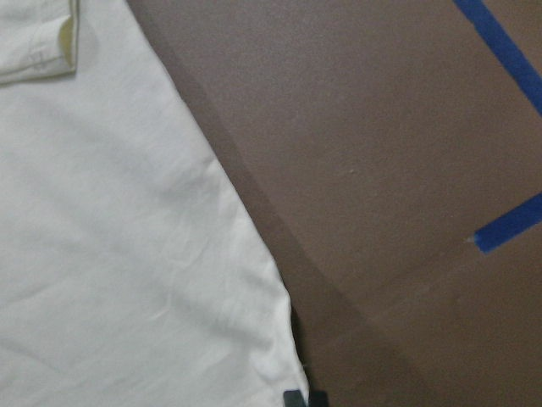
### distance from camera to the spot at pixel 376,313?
About 17cm.

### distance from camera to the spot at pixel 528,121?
About 17cm.

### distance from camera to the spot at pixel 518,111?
About 17cm.

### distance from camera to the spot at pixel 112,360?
About 19cm.

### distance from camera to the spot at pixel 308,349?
About 17cm.

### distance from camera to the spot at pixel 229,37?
About 20cm.

